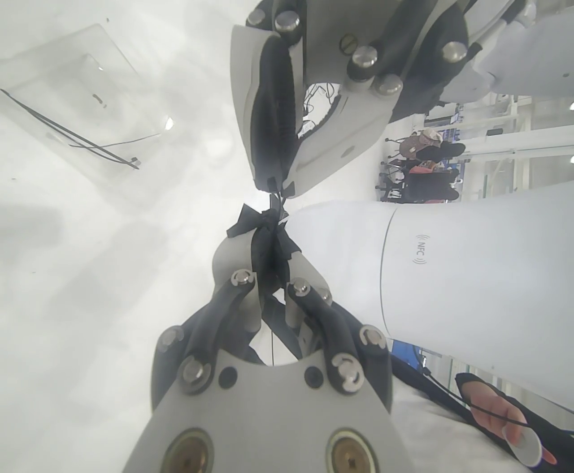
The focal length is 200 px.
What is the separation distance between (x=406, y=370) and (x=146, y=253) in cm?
82.8

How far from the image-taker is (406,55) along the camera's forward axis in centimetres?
7.1

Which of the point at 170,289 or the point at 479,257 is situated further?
the point at 170,289

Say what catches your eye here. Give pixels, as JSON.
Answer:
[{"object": "clear tray", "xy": [111, 57]}, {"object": "zip tie", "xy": [274, 200]}]

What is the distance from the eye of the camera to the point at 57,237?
188mm

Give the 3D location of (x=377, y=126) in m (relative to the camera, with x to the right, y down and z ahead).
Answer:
(0.040, -0.043, 0.080)

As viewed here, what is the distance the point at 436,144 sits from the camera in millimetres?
2974

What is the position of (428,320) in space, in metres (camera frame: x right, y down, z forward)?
(0.180, 0.100, 0.236)

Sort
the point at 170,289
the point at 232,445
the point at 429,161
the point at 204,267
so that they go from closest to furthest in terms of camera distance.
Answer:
the point at 232,445
the point at 170,289
the point at 204,267
the point at 429,161

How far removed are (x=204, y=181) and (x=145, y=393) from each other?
11.64 inches

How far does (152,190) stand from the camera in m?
0.244

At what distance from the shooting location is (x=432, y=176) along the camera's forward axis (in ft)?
10.277

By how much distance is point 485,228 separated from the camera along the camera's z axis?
22.0 centimetres

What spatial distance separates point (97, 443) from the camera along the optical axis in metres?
0.228

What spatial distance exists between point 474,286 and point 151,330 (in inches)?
14.96

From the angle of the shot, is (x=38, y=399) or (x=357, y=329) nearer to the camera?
(x=357, y=329)

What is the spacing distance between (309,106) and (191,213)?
1.727 m

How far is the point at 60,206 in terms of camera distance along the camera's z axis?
0.613ft
